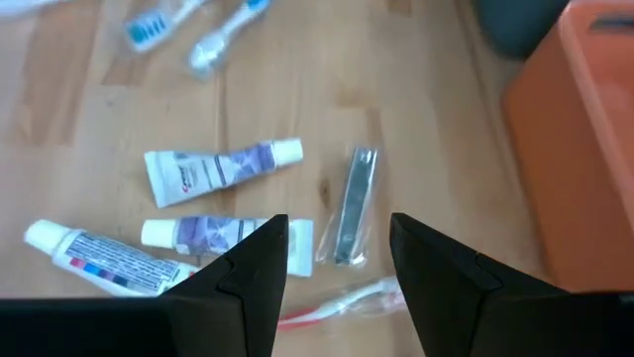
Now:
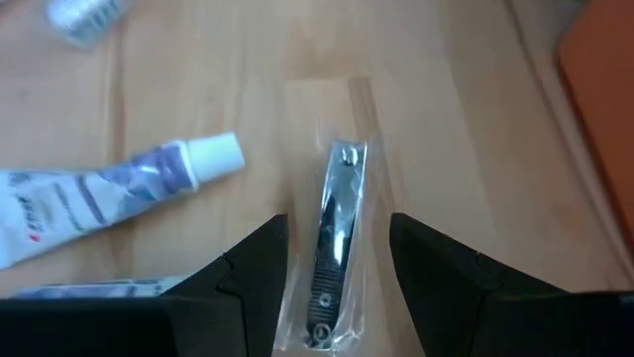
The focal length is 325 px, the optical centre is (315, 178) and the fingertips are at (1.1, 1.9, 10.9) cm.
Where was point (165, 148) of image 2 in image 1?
[263, 144]
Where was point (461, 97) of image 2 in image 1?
[437, 126]
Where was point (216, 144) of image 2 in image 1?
[289, 145]
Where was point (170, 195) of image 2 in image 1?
[263, 172]
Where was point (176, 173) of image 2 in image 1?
[268, 159]
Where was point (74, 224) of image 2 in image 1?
[209, 184]
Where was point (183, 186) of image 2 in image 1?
[270, 167]
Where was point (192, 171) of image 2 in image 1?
[275, 159]
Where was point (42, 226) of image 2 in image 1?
[190, 184]
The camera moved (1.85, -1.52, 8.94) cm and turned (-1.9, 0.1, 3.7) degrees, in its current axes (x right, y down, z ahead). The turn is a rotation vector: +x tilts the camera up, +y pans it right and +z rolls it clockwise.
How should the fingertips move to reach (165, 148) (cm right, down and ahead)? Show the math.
Match in image 1: (263, 144)
Lens distortion: small
Corrected for the turn = (263, 144) rotated by (1.9, -0.1, -3.7) degrees = (260, 137)
Shift in x = 260 - 165 = 95 px
Pixels from centre = 260 - 315 = -55 px
Depth = (focal length * move right - pixels from centre * move ahead) / shift = (325 * 1.85 - (-55) * 8.94) / 95 = (601.25 - (-491.7)) / 95 = 1092.95 / 95 = 11.5 cm
Right of the camera = (x - centre x) * depth / focal length = (165 - 315) * 11.5 / 325 = -5.3 cm
Down from the camera = (y - centre y) * depth / focal length = (148 - 178) * 11.5 / 325 = -1.1 cm
Offset = (right, down, depth) - fingertips = (-5.3, -1.1, 11.5) - (1.1, 1.9, 10.9) = (-6.4, -3.0, 0.6) cm
Between the fingers? no
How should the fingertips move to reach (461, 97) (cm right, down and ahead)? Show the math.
Match in image 1: (437, 126)
Lens distortion: small
Corrected for the turn = (437, 126) rotated by (1.9, -0.1, -3.7) degrees = (433, 107)
Shift in x = 433 - 461 = -28 px
Pixels from centre = 433 - 315 = 118 px
Depth = (focal length * move right - pixels from centre * move ahead) / shift = (325 * 1.85 - 118 * 8.94) / (-28) = (601.25 - 1054.92) / (-28) = -453.67 / (-28) = 16.2 cm
Right of the camera = (x - centre x) * depth / focal length = (461 - 315) * 16.2 / 325 = 7.3 cm
Down from the camera = (y - centre y) * depth / focal length = (97 - 178) * 16.2 / 325 = -4.0 cm
Offset = (right, down, depth) - fingertips = (7.3, -4.0, 16.2) - (1.1, 1.9, 10.9) = (6.2, -5.9, 5.3) cm
Between the fingers? no
